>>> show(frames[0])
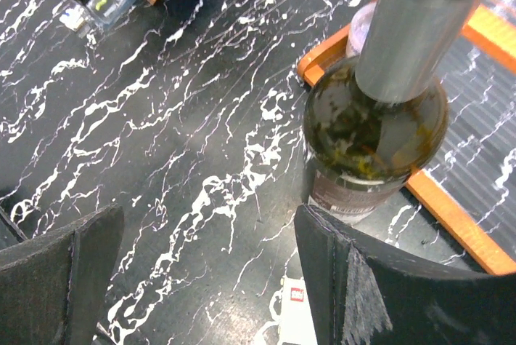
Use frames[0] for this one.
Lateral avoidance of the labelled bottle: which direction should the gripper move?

left

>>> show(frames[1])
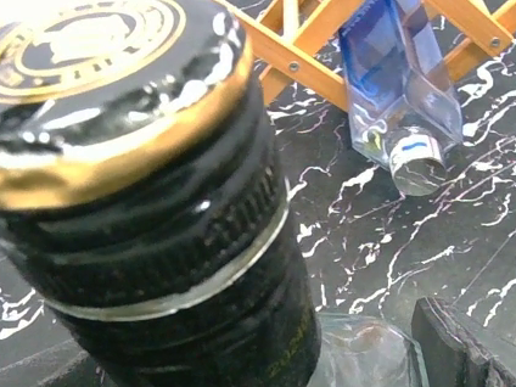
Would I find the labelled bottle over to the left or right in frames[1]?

right

